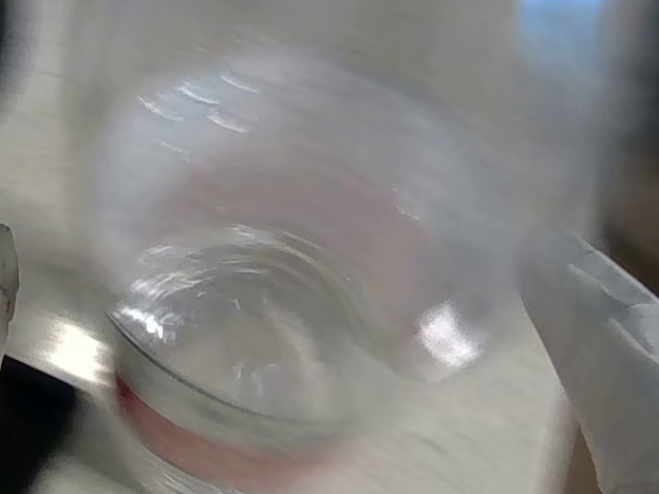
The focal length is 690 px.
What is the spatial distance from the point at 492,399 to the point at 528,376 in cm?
1.7

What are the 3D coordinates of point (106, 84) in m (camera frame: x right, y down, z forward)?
(-0.098, -0.072, 0.295)

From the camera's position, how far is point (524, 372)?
26.7 cm

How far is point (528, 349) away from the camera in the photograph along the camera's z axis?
0.273m

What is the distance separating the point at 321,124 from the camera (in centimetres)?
29.1

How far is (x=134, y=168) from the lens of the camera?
0.856ft

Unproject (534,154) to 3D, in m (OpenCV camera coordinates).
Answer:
(0.086, -0.039, 0.318)

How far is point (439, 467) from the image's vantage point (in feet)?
0.795

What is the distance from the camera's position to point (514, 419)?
0.840ft

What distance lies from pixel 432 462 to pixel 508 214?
109mm

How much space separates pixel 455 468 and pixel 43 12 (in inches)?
10.55

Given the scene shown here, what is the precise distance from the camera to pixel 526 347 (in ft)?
0.896

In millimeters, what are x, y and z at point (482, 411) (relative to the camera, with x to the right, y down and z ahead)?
(53, 59, 257)

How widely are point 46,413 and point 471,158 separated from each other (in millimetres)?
201

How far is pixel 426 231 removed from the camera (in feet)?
0.927

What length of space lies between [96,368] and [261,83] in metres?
0.138

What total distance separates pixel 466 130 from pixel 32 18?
0.205 meters

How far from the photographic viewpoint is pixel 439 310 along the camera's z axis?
27.0 cm
